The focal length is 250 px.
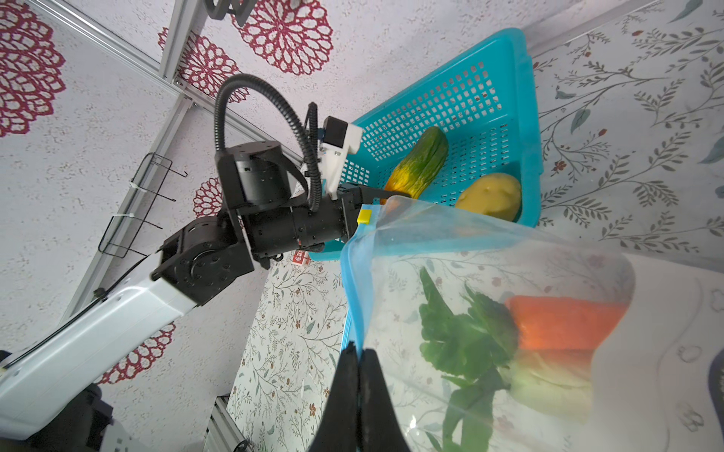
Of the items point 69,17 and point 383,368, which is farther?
point 69,17

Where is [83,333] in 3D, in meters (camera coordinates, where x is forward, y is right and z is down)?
(0.228, -0.250, 0.097)

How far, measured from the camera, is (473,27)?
42.1 cm

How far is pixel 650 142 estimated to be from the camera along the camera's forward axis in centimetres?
25.8

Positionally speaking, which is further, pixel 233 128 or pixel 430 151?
pixel 233 128

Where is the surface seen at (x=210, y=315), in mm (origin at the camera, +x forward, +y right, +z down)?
(728, -432, 261)

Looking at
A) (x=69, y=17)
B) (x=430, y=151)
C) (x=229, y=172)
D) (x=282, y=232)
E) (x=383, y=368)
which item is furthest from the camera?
(x=69, y=17)

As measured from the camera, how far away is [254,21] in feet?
1.643

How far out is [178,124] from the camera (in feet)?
2.260

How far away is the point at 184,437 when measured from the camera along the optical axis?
26.50 inches

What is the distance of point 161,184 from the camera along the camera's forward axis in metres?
0.658

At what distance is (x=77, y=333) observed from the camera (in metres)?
0.227

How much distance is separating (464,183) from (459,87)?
5.19 inches

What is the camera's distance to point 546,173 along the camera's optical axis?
31.8 centimetres

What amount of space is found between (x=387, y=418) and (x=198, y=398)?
0.884m

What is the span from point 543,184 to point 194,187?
810mm

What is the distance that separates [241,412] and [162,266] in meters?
0.550
